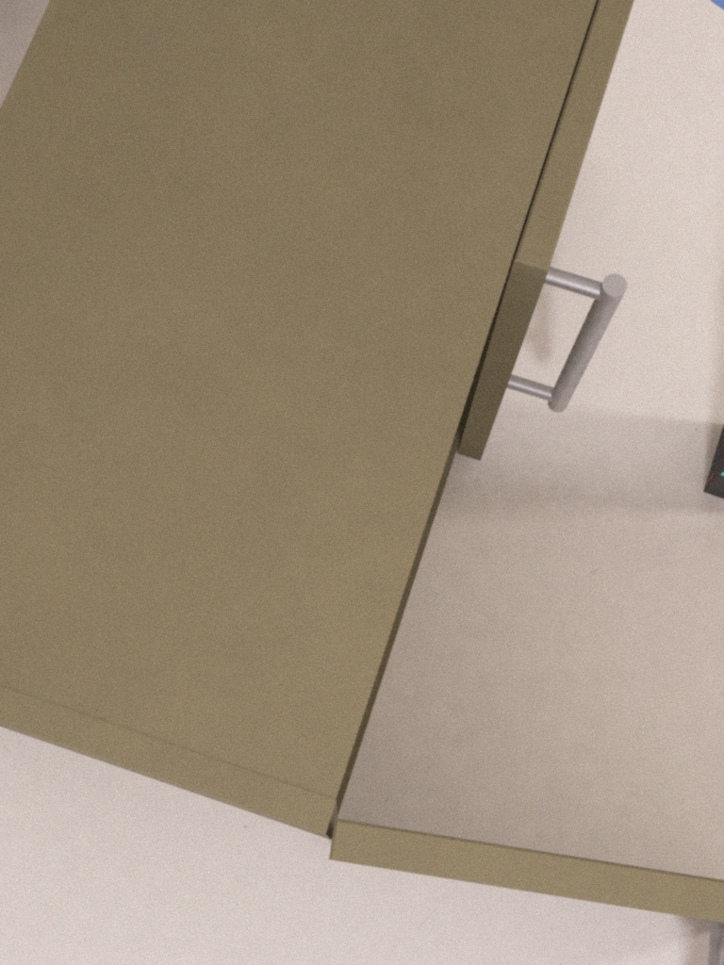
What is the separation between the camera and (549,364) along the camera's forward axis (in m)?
0.782

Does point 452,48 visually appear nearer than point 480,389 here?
Yes

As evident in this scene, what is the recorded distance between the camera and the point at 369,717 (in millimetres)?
712

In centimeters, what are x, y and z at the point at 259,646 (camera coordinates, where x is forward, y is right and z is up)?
(47.0, -3.7, -5.9)

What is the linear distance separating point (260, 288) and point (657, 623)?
34.8cm

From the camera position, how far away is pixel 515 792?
2.344 ft

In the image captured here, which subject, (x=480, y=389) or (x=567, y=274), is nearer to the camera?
(x=567, y=274)

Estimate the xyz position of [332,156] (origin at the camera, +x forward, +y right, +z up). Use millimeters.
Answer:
(523, -12, 130)

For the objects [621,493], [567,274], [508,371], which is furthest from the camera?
[621,493]

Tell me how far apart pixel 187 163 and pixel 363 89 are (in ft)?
0.256

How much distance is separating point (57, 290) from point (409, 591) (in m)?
0.300

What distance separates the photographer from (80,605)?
0.473m

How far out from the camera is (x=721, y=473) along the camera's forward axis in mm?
724

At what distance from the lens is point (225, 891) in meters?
0.698

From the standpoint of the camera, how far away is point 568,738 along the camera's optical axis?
0.723 metres

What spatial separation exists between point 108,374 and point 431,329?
12.4cm

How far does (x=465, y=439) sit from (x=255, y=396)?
259mm

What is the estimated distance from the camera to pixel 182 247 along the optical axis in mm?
512

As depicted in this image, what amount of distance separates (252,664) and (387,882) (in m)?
0.281

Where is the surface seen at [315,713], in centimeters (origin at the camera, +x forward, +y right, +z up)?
(46.4, -1.6, -8.2)

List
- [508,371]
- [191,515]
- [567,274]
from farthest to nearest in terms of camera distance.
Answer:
[508,371]
[567,274]
[191,515]

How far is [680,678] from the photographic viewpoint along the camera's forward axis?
733 mm

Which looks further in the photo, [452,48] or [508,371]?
[508,371]
